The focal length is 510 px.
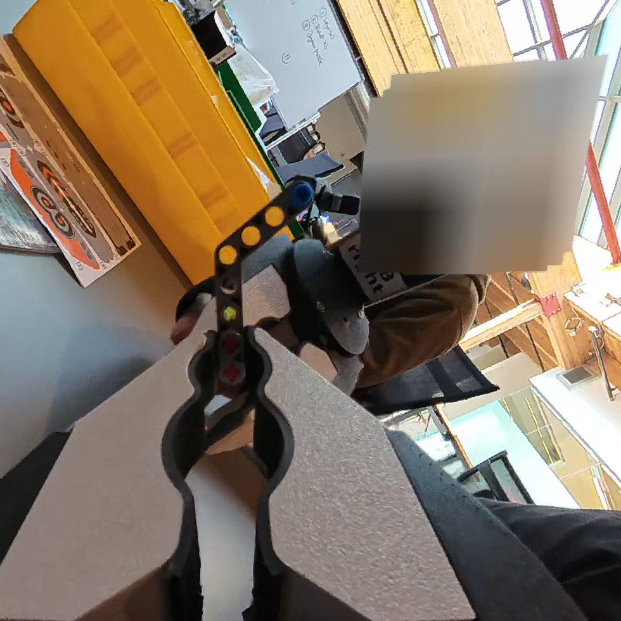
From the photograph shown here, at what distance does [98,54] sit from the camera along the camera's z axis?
0.393m

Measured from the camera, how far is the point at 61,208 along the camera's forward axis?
11.77 inches

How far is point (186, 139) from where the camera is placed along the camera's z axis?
1.391 feet

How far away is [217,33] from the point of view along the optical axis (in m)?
1.224

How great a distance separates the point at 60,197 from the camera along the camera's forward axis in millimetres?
309

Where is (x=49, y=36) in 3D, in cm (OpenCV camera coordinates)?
(-19.8, -20.2, 38.6)

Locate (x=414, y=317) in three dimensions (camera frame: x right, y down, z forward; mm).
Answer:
(187, 22, 1034)

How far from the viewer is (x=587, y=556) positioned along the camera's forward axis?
0.375m

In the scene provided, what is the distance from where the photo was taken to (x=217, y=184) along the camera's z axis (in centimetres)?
44.0

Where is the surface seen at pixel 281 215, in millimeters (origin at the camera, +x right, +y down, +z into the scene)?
(-9, -24, 140)

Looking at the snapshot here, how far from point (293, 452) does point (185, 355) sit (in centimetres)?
4.1

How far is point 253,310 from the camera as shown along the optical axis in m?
0.240

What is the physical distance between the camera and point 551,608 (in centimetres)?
6.6

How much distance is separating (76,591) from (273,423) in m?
0.047
